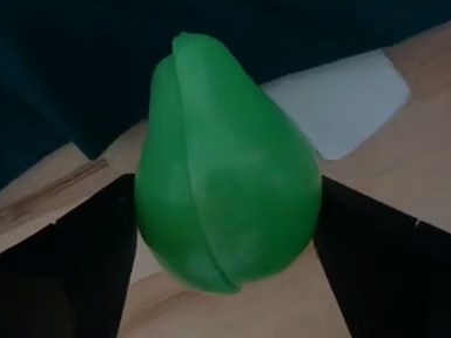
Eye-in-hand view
- How much distance separates the camera from the green pear-shaped toy @ (229, 184) in centimeters? Leave out the unit.
= 8.0
- To grasp the green pear-shaped toy @ (229, 184), what opening width is needed in centimeters? Leave out the unit.
= 4.2
